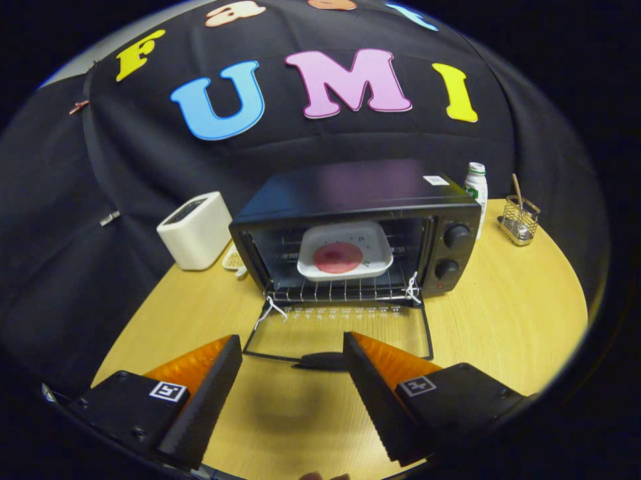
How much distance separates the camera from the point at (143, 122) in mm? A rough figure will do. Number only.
480
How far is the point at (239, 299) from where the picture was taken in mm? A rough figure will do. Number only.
397
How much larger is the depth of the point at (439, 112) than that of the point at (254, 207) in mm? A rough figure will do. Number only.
232
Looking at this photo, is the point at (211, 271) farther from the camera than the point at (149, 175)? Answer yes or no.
no
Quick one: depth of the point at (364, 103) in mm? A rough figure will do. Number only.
537
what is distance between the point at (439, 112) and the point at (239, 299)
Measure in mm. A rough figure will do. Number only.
871
